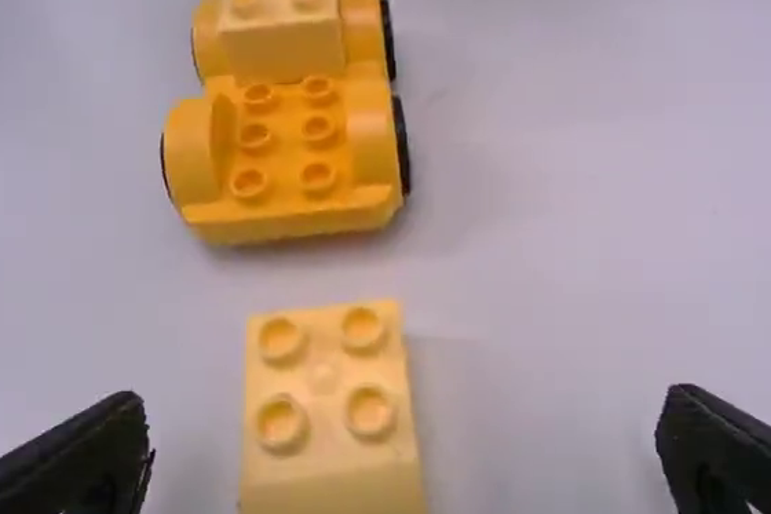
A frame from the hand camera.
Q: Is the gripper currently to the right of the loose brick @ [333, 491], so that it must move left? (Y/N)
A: Y
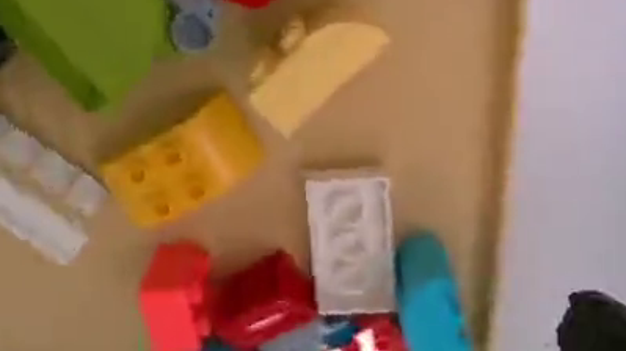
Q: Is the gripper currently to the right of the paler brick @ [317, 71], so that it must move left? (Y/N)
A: N
